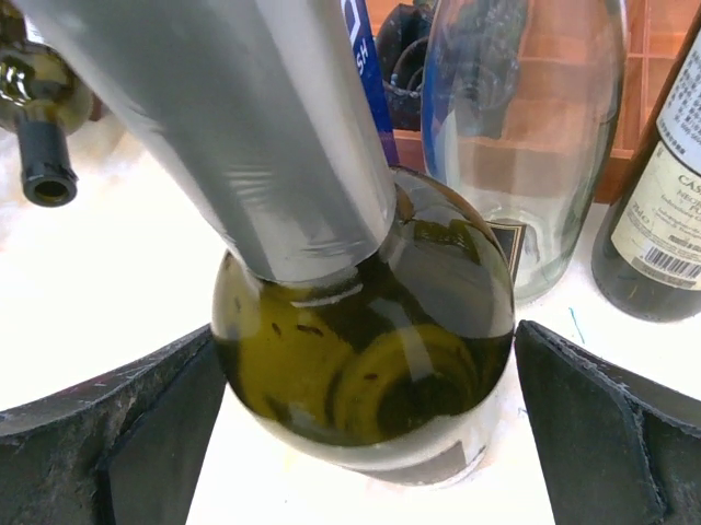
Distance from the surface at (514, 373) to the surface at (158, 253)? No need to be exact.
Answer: 28 centimeters.
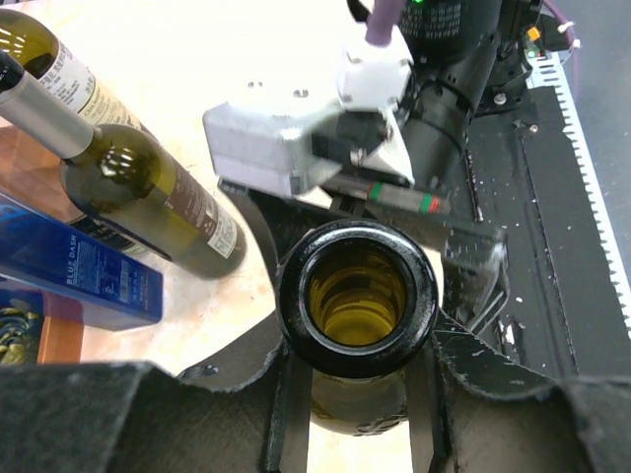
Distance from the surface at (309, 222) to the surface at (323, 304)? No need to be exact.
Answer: 12 centimeters.
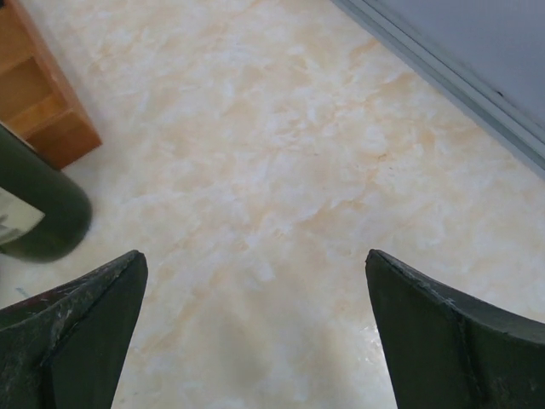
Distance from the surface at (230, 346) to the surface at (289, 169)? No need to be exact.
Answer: 14 centimeters.
